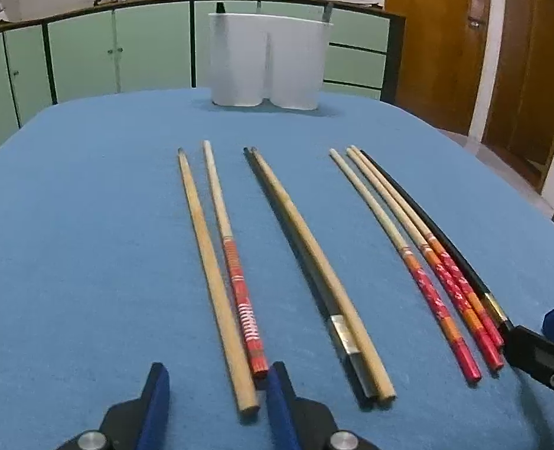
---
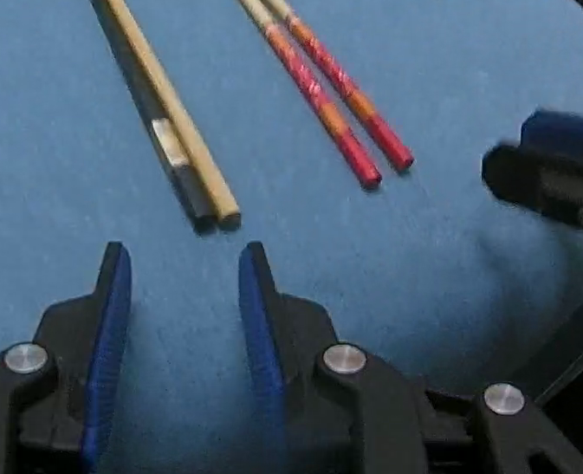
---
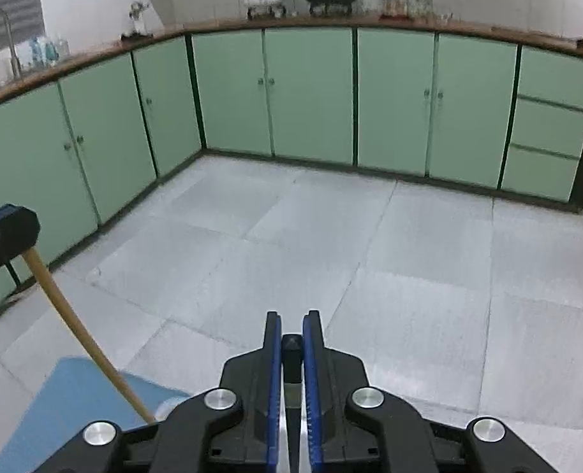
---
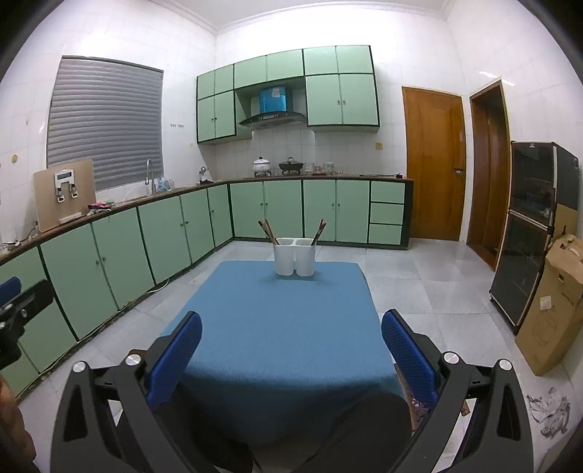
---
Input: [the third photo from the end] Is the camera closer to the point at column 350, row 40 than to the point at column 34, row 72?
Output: no
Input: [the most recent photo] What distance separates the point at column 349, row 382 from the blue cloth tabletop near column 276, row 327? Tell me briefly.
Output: Roughly 0.239 metres.
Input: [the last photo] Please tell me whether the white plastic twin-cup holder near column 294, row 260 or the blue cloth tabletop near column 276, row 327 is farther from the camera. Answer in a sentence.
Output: My answer is the white plastic twin-cup holder.
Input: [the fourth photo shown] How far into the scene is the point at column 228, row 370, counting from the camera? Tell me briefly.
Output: Maybe 0.412 metres.
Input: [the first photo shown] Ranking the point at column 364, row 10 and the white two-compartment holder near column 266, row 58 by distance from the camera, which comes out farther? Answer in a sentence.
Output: The point at column 364, row 10 is the farther one.
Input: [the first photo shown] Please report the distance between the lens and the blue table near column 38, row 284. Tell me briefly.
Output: Looks like 0.150 metres.
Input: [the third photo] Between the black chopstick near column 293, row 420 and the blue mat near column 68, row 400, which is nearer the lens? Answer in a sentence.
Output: I'd say the black chopstick.
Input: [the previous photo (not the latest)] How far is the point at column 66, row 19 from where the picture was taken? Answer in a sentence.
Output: The camera is 1.658 metres from the point at column 66, row 19.
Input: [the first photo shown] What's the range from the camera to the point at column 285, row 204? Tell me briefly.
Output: 0.224 metres from the camera.
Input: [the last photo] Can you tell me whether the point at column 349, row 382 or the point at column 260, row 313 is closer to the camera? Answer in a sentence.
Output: The point at column 349, row 382 is in front.
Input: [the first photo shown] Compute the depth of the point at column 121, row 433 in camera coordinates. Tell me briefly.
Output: Approximately 0.070 metres.
